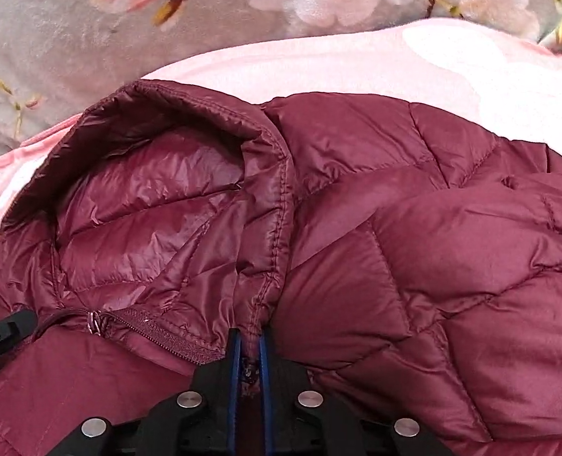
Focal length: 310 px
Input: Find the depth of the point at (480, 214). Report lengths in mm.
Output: 103 millimetres
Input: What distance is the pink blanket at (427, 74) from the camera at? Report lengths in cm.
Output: 21.8 centimetres
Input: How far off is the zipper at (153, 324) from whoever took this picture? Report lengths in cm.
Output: 12.3 centimetres
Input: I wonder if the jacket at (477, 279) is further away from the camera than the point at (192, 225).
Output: no
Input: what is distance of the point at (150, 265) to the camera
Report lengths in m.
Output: 0.151 metres
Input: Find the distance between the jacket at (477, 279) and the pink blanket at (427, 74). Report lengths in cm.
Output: 20.5 centimetres
